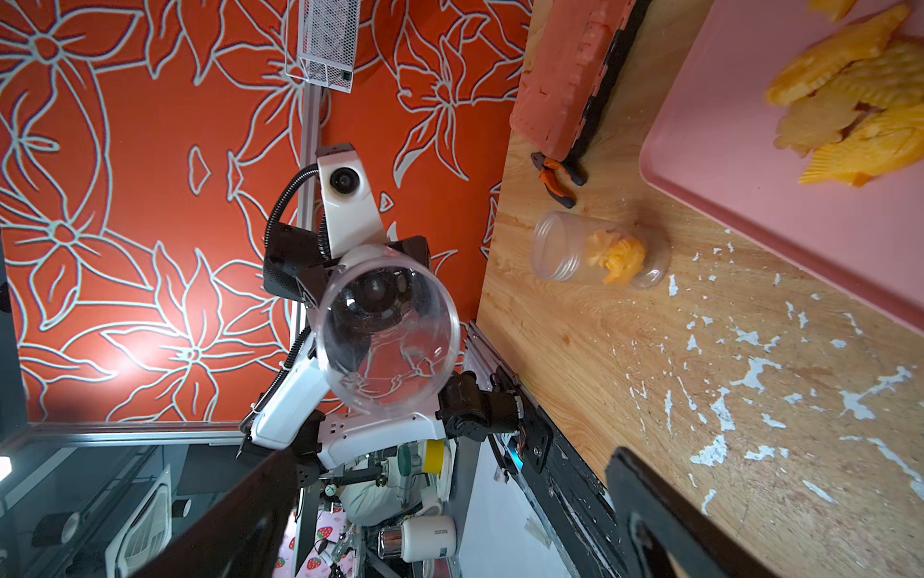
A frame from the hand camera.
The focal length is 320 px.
The separation between the fingertips and the pink tray at [685, 153] measures 36.2 centimeters.
The gap from the gripper tips to the jar at [585, 249] is around 25.1 centimeters.
